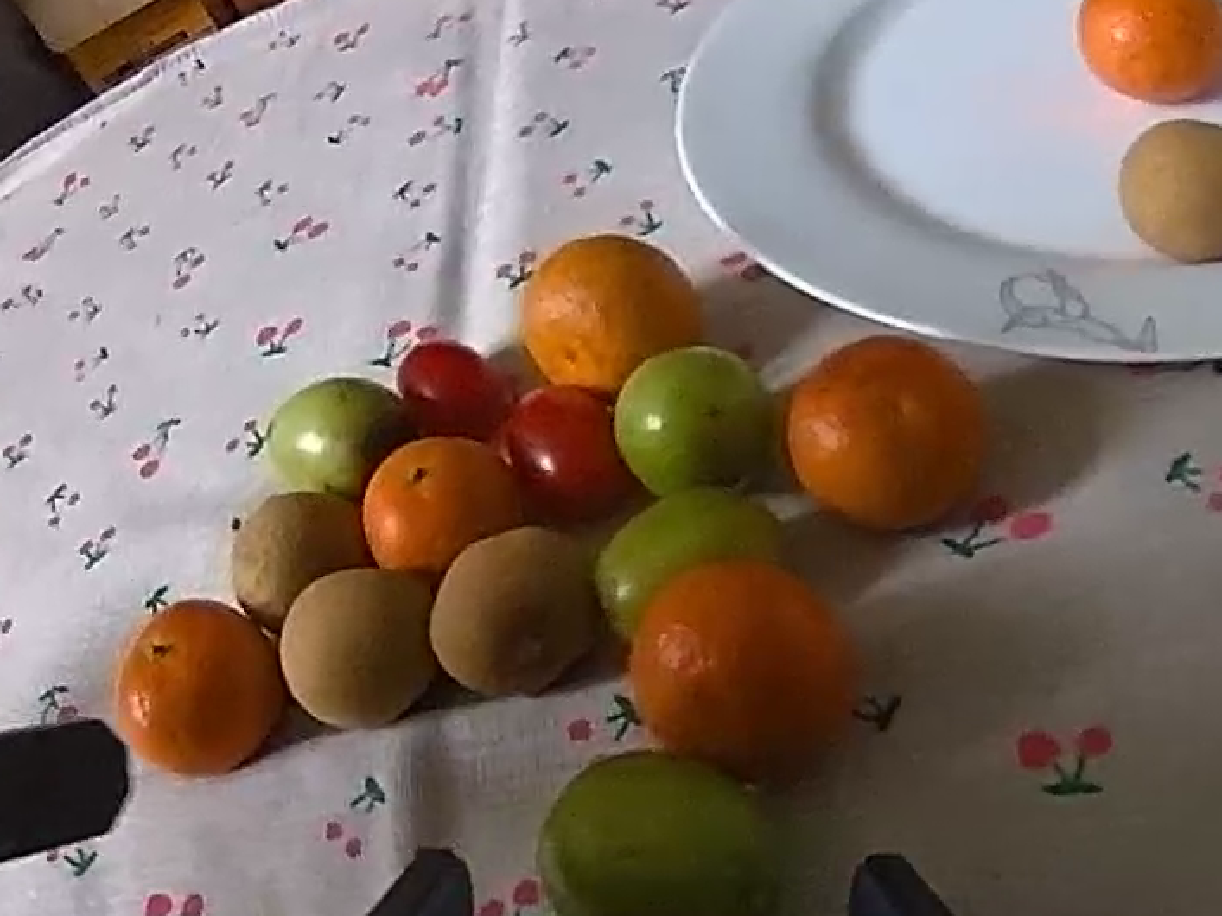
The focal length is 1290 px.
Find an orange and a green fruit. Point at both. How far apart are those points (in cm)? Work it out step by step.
Orange: pixel (740, 661), depth ≈ 17.6 cm
Green fruit: pixel (654, 856), depth ≈ 15.9 cm
Offset across the image ≈ 2.6 cm
Depth offset = 17.6 − 15.9 = 1.7 cm
Straight-line distance = √(offset across the image² + depth offset²) = √(2.6² + 1.7²) = 3.1 cm
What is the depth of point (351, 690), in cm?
21.4
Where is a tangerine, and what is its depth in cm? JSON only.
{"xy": [1153, 30], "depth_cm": 23.3}
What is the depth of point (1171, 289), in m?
0.209
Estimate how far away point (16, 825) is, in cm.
16.3
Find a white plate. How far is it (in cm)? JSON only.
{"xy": [894, 123], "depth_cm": 27.3}
